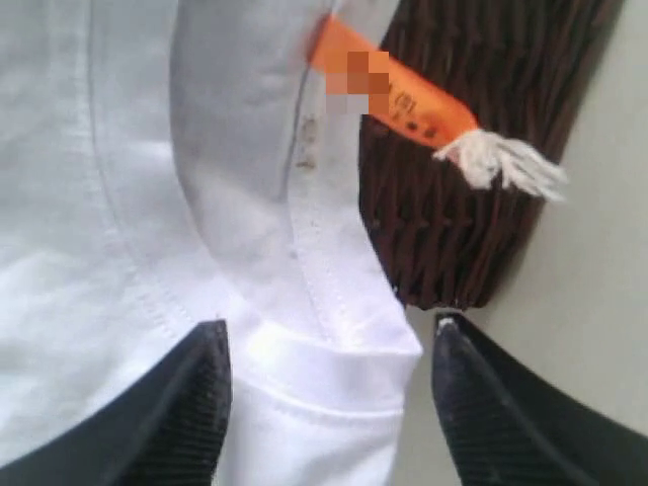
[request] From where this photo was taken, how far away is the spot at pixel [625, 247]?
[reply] 23.5 cm.
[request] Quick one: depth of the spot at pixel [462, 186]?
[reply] 24.2 cm.
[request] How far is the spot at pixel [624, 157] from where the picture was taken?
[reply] 23.7 cm.
